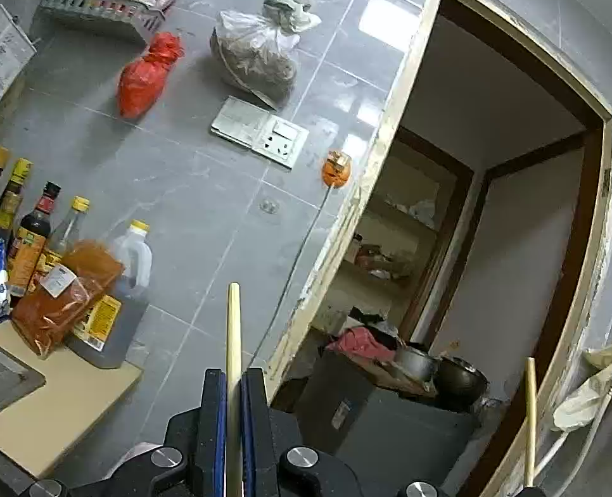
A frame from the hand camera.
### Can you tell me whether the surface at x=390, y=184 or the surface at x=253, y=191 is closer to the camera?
The surface at x=253, y=191, it seems.

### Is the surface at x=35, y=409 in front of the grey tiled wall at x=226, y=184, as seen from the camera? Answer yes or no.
Yes

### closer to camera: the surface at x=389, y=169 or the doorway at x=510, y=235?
That would be the doorway at x=510, y=235.

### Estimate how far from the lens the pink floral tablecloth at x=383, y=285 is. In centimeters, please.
There isn't a pink floral tablecloth in this view.

